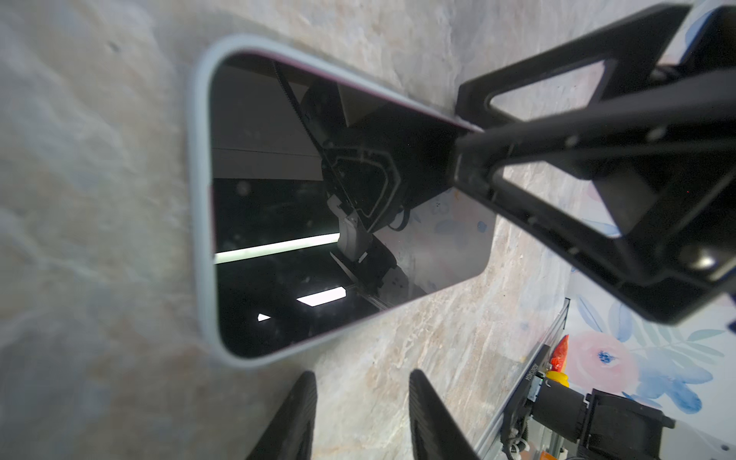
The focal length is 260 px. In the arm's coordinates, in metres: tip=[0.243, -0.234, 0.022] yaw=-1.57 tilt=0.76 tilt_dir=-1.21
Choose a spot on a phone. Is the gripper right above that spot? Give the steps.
Phone: at (335, 229)
Where the gripper would land: (334, 363)
Gap right in the picture ≈ -0.003 m
Gap up in the picture ≈ 0.053 m
Picture right, in the arm's axes = (cos(yaw), sin(yaw)) = (cos(-1.57), sin(-1.57)) = (0.001, -1.000)
Picture up, in the arm's axes = (-sin(yaw), cos(yaw)) = (1.000, 0.001)
Move = gap right × picture right + gap up × picture up = -0.003 × (0.001, -1.000) + 0.053 × (1.000, 0.001) = (0.053, 0.003) m
Target = tip + move = (0.243, -0.234) + (0.053, 0.003) = (0.296, -0.231) m
Distance to move = √(0.053² + 0.003²) = 0.053 m
Lined up (within 0.02 m)? 0.053 ≥ 0.02, so no
